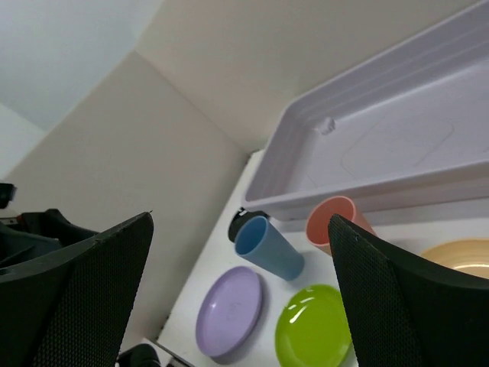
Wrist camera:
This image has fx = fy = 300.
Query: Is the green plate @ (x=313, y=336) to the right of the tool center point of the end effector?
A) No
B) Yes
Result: B
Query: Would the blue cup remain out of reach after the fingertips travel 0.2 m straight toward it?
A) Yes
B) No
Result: A
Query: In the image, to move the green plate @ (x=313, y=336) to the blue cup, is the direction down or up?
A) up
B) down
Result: A
